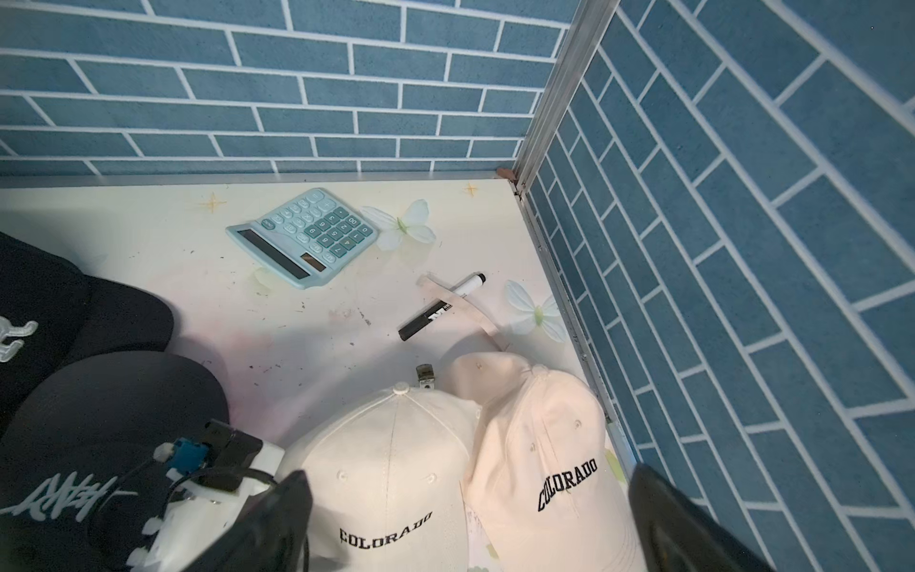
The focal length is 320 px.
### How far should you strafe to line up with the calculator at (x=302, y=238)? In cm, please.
Left: 21.6 centimetres.

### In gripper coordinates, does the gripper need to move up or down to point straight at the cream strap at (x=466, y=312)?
Down.

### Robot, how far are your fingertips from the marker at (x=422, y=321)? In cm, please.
34.3 centimetres.

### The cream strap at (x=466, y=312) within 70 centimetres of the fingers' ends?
Yes.

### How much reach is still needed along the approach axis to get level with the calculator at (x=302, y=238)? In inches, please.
13.8 inches.

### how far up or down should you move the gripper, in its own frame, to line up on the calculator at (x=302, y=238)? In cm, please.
Down: 3.9 centimetres.

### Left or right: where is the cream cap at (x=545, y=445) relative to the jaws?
Right.

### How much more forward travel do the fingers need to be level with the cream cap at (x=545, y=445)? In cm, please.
16.9 centimetres.

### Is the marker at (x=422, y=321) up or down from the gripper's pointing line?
Down.

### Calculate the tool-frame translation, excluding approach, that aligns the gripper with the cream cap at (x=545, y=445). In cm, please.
Right: 8.3 centimetres, down: 18.6 centimetres.

